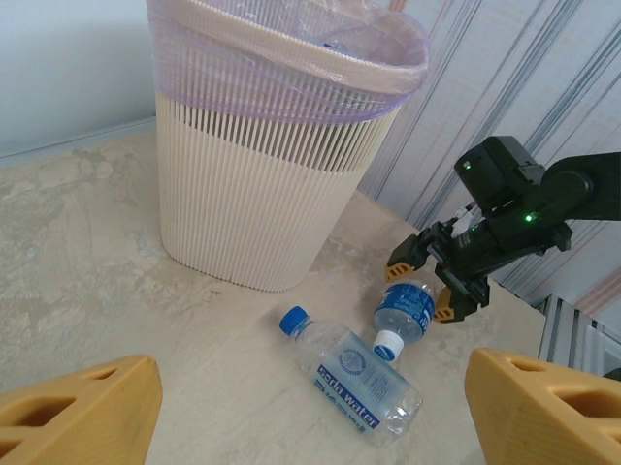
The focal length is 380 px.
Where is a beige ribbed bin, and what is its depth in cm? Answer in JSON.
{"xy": [257, 188], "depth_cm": 35.9}
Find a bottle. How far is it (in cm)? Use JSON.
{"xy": [363, 387], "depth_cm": 36.1}
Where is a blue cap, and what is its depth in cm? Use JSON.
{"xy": [296, 315], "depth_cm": 41.4}
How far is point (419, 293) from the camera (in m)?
0.46
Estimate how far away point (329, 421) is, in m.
0.38
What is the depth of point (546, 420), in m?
0.06
